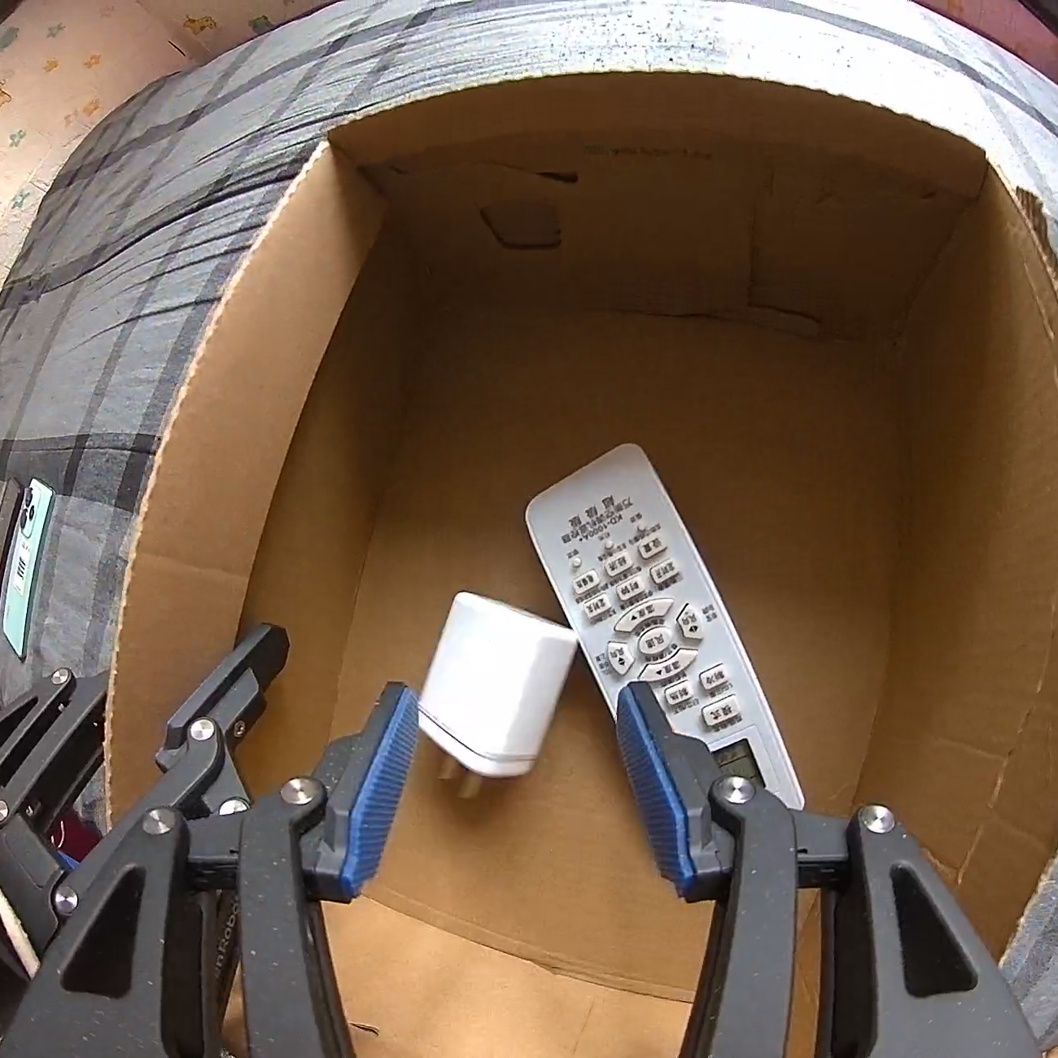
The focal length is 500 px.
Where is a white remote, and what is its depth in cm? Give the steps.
Pixel: (644, 608)
Opposite edges: (597, 680), (729, 617)
Size in the image = sqrt((729 - 597)**2 + (680 - 617)**2) = 146 px
Real size ~ 4.6 cm
Depth = focal length * real size / size in the image = 500 * 4.6 / 146 = 15.8 cm
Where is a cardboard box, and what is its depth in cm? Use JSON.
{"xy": [802, 295], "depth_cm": 15.2}
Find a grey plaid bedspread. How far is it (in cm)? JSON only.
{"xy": [173, 207], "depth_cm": 34.3}
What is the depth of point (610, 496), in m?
0.159
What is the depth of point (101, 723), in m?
0.108
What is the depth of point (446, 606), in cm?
19.3
